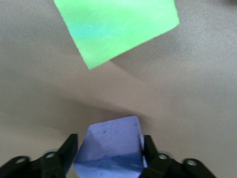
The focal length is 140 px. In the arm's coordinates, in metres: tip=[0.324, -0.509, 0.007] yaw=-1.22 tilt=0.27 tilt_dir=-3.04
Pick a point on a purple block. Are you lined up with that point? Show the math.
Purple block: pixel (111, 148)
Where the gripper would land: (112, 135)
Gap right in the picture ≈ 0.006 m
Gap up in the picture ≈ 0.022 m, ignoring height (the point only appears below the landing spot because of the viewpoint)
Picture right, in the arm's axes = (cos(yaw), sin(yaw)) = (cos(-1.22), sin(-1.22)) = (0.344, -0.939)
Picture up, in the arm's axes = (-sin(yaw), cos(yaw)) = (0.939, 0.344)
Move = gap right · picture right + gap up · picture up = 0.006 · (0.344, -0.939) + 0.022 · (0.939, 0.344) = (0.023, 0.002) m
Goal = tip + move = (0.324, -0.509) + (0.023, 0.002) = (0.347, -0.507) m
Length of the move = √(0.023² + 0.002²) = 0.023 m
Lined up (within 0.02 m)? 0.023 ≥ 0.02, so no
